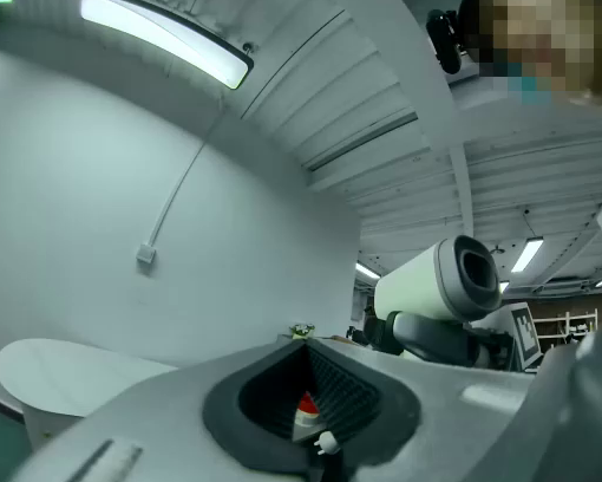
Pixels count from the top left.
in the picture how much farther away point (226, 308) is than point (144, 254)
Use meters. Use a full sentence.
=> In this image, point (226, 308) is behind point (144, 254) by roughly 0.284 meters.
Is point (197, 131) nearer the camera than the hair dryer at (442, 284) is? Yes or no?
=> No.
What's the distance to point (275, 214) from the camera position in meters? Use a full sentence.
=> Point (275, 214) is at a depth of 1.376 meters.
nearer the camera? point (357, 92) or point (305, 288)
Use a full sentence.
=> Between point (357, 92) and point (305, 288), the one that comes first in depth is point (357, 92).
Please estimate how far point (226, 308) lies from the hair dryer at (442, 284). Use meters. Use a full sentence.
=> Measured point to point, point (226, 308) and the hair dryer at (442, 284) are 1.158 meters apart.
